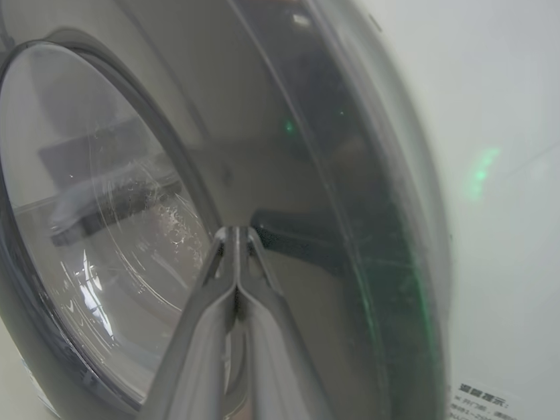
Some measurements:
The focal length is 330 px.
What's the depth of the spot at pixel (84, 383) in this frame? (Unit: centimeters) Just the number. 28.2
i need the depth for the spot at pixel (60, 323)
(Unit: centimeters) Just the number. 29.0
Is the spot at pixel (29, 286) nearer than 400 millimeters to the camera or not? yes
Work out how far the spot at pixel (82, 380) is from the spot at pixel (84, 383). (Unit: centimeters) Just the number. 0.4
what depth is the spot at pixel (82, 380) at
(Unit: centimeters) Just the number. 28.3
